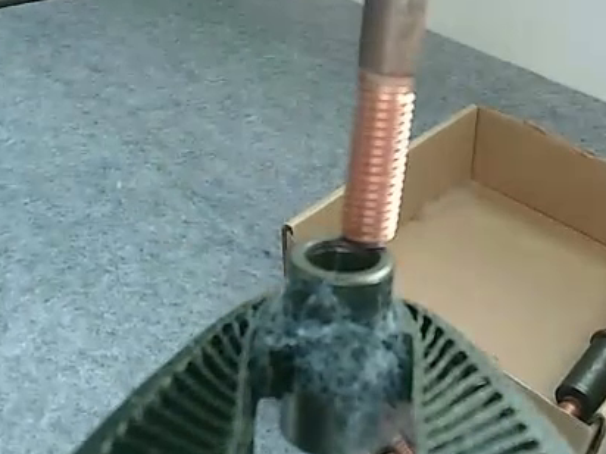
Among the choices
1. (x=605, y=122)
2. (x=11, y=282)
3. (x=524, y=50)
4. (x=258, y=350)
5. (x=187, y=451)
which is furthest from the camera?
(x=524, y=50)

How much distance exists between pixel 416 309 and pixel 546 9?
445 mm

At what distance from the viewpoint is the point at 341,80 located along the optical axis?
51.8 cm

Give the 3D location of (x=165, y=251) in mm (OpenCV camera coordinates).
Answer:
(-72, 13, 362)

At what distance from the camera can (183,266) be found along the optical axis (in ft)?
1.16

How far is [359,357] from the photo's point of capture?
10.4 centimetres

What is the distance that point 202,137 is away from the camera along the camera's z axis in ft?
1.49

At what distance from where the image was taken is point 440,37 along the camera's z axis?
0.58 m

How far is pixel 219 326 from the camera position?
112 mm

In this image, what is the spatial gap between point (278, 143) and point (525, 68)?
0.23 meters

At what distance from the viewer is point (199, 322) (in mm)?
323

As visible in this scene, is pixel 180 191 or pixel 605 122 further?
pixel 605 122

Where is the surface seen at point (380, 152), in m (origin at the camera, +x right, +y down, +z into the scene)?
(0.012, -0.012, 0.102)

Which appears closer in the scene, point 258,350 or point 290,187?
point 258,350

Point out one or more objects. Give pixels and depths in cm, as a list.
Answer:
- sleeve (333,365): 10.4 cm

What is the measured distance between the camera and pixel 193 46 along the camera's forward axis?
0.57 m

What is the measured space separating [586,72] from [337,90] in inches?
7.54
